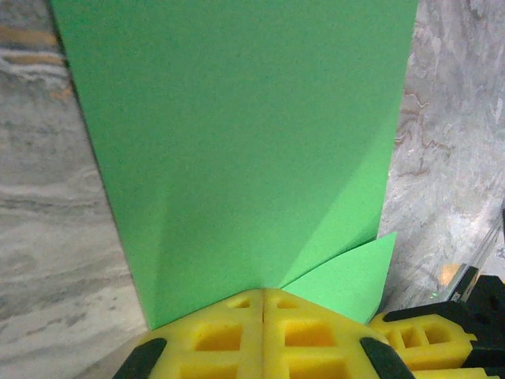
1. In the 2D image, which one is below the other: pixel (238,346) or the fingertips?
In the 2D image, pixel (238,346) is below the fingertips.
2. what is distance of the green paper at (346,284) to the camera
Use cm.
The depth is 12.9 cm.
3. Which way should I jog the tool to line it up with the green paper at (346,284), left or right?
I'd say right.
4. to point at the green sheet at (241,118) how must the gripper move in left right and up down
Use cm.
0.5 cm left and 5.6 cm up, roughly.
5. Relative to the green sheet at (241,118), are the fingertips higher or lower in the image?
The fingertips are lower in the image.
